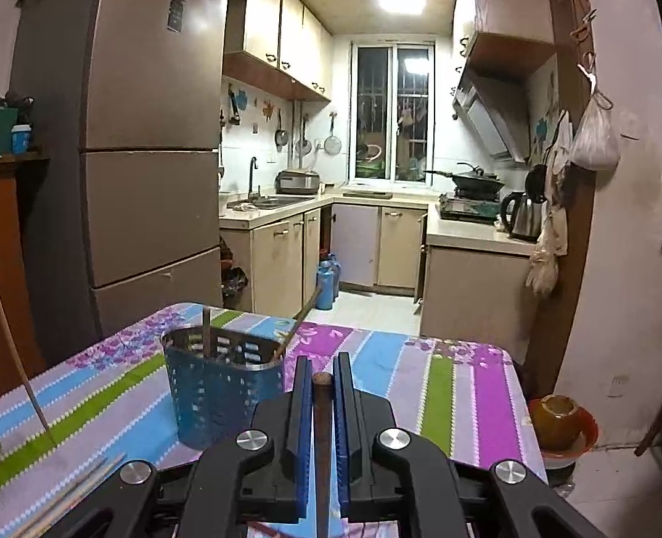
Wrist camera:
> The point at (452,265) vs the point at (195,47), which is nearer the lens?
point at (195,47)
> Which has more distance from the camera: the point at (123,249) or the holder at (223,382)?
point at (123,249)
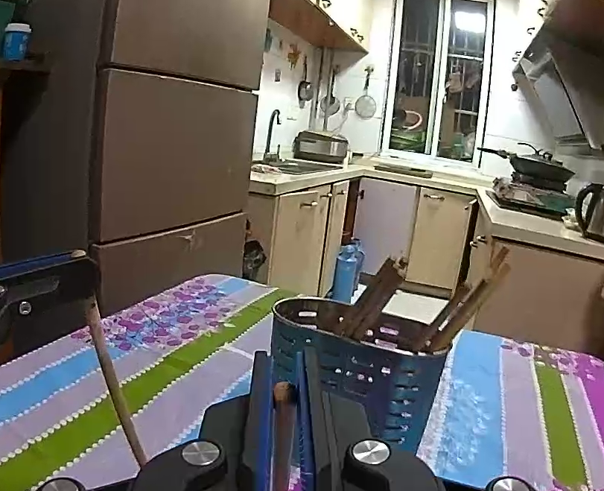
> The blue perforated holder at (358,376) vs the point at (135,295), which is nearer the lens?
blue perforated holder at (358,376)
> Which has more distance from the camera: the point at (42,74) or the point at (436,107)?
point at (436,107)
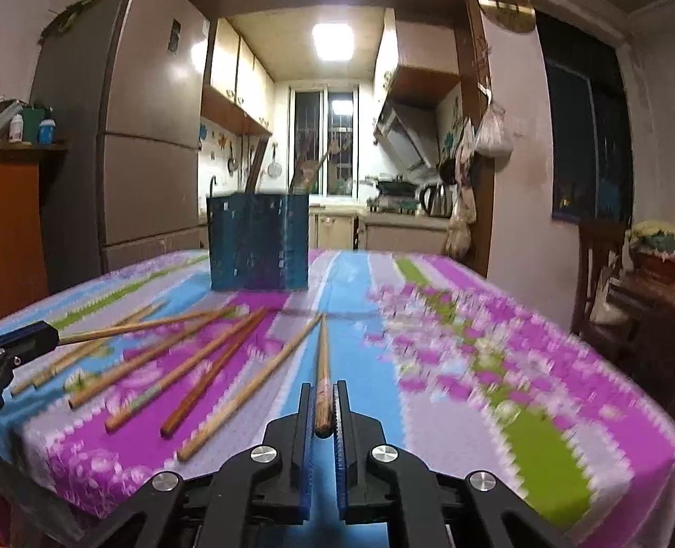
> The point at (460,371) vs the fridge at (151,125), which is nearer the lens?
point at (460,371)
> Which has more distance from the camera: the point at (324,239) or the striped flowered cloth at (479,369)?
point at (324,239)
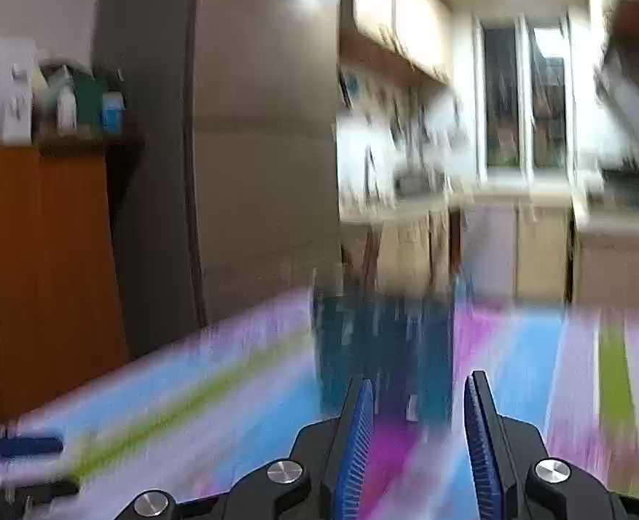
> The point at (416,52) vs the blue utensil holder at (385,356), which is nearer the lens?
blue utensil holder at (385,356)
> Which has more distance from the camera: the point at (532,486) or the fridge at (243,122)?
fridge at (243,122)
